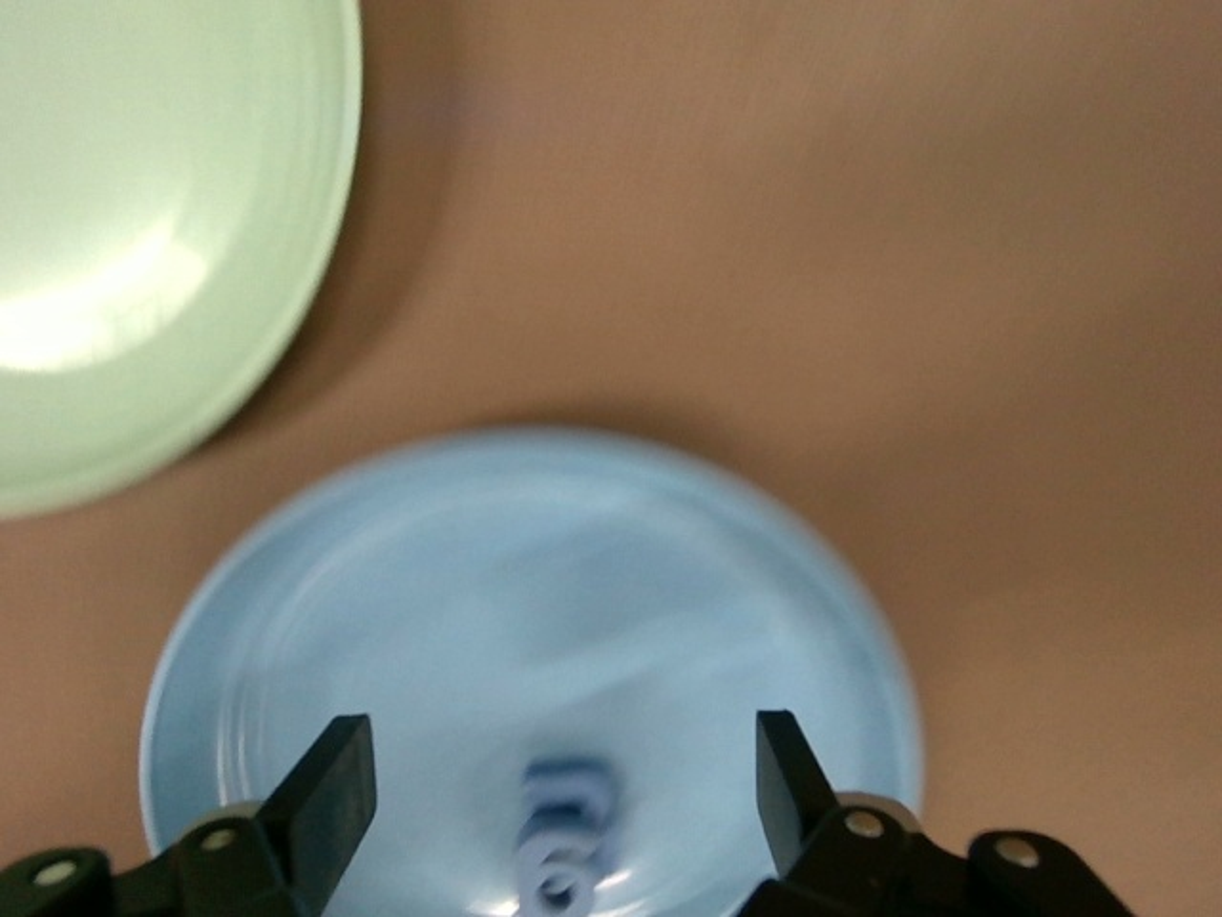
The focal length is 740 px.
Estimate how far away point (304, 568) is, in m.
0.181
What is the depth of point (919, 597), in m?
0.197
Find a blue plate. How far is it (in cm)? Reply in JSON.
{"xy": [524, 597], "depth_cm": 18.8}
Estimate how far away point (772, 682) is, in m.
0.193
